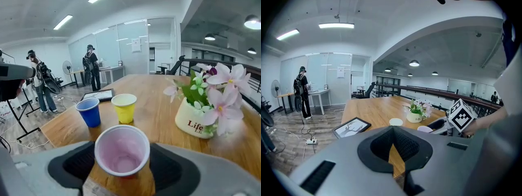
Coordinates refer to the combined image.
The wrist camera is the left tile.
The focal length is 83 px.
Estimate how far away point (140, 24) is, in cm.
222.0
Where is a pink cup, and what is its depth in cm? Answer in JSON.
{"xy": [122, 150], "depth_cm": 11.7}
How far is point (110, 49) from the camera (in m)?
3.061
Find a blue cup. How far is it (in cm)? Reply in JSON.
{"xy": [89, 112], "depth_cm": 22.5}
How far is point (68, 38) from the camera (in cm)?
363.7
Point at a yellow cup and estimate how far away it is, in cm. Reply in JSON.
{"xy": [124, 107], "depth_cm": 21.8}
